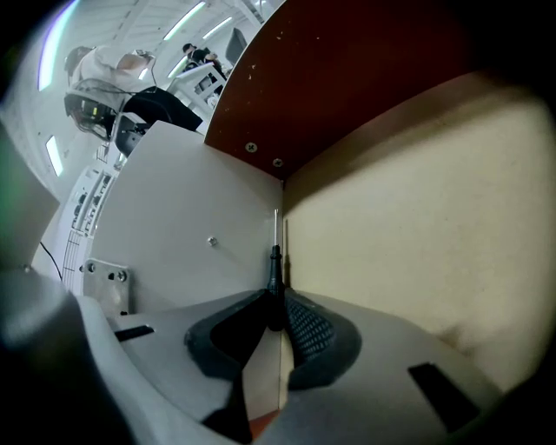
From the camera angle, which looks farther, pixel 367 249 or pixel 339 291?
pixel 339 291

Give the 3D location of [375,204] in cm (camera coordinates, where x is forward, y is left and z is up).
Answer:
(6.6, -5.7, 1.2)

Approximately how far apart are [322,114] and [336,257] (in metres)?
0.103

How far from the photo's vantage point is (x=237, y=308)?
2.97 inches

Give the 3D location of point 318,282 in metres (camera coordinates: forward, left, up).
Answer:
(0.098, -0.033, -0.047)

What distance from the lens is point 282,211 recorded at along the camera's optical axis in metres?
0.144

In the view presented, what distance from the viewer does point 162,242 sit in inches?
2.85

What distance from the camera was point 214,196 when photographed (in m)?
0.104

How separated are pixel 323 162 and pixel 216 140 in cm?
10.0

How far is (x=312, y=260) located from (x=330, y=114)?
0.365 ft

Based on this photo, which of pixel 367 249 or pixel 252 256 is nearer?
pixel 367 249

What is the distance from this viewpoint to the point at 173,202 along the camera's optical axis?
0.083 metres

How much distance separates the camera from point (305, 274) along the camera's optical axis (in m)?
0.099

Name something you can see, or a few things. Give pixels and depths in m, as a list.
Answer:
- screwdriver (274, 271): 0.116 m
- white drawer wall (191, 235): 0.086 m

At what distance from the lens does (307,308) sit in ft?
0.250

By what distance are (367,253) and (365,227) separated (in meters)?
0.015

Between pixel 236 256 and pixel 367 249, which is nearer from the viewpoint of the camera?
pixel 367 249

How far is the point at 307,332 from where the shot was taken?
7.0 cm
